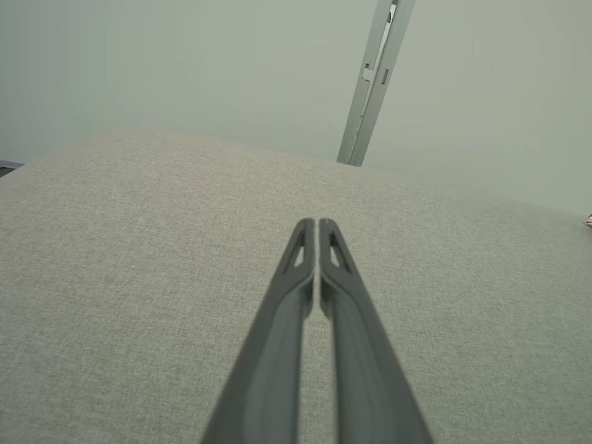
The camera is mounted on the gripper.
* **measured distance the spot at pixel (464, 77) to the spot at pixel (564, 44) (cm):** 24
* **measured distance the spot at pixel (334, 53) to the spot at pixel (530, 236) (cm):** 57
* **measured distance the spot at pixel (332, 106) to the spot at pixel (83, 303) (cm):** 70
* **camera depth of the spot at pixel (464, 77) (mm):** 704
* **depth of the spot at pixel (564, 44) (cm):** 65
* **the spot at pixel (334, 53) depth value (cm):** 69
